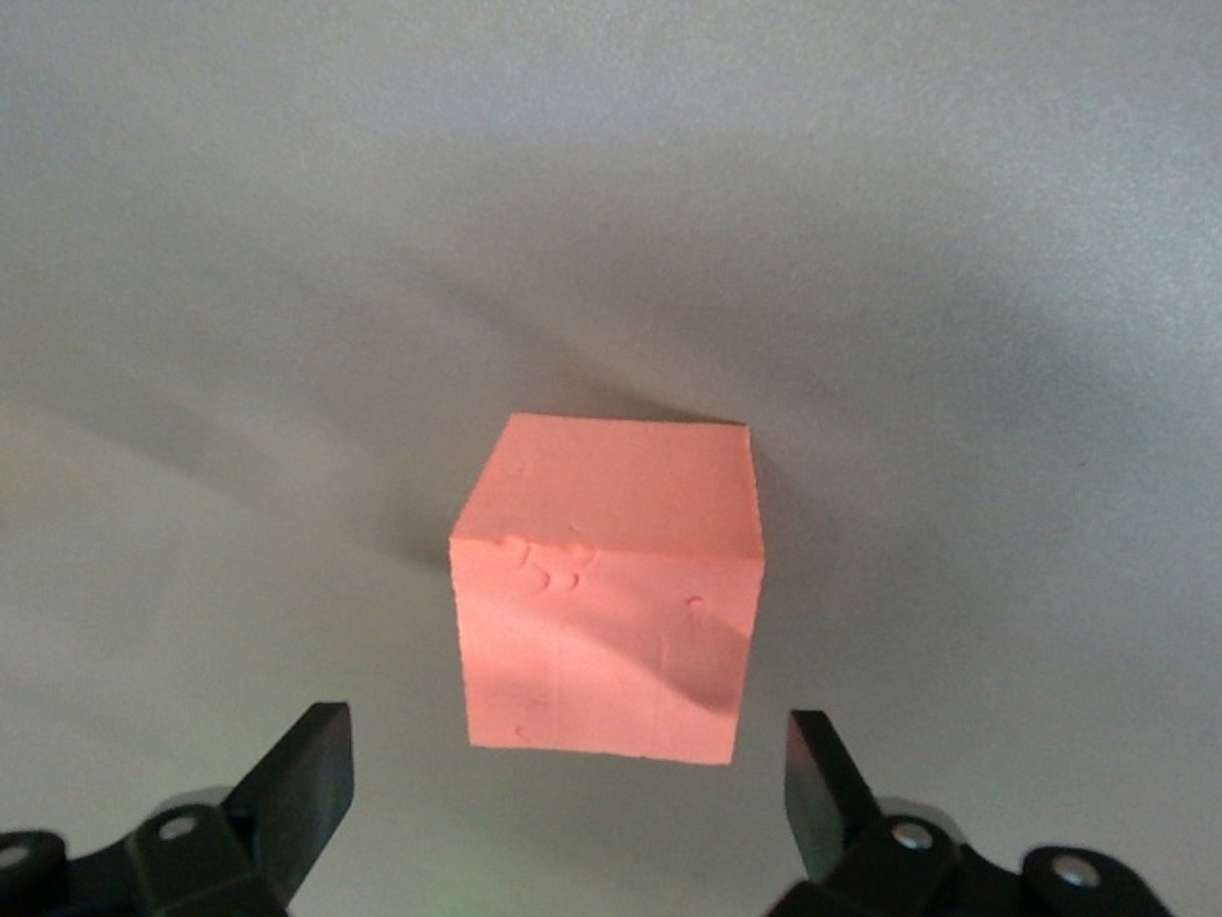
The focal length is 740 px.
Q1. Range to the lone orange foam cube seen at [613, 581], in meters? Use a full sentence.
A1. The estimated depth of the lone orange foam cube seen at [613, 581] from the camera is 0.149 m.

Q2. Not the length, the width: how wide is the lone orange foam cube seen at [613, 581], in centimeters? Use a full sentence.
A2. To fit around the lone orange foam cube seen at [613, 581], the fingers should spread 6.2 cm.

